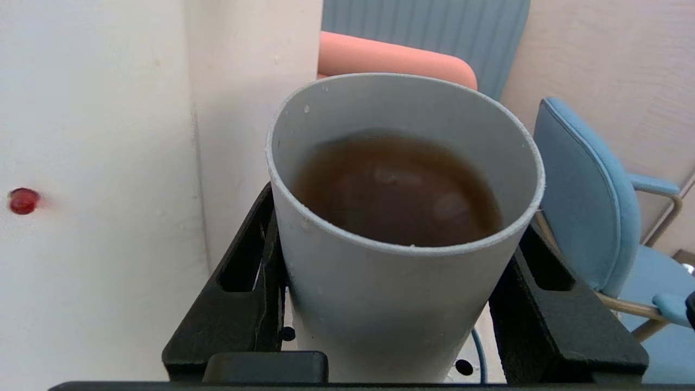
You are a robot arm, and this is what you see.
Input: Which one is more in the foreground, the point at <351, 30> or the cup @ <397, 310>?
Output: The cup @ <397, 310>
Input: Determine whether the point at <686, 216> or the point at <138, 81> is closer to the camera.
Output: The point at <138, 81>
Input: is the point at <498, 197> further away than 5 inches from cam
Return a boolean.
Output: False
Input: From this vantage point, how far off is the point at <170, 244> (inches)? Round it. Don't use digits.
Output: Five inches
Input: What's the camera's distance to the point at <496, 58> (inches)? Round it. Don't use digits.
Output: Forty inches
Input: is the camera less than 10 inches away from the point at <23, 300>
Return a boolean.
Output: True
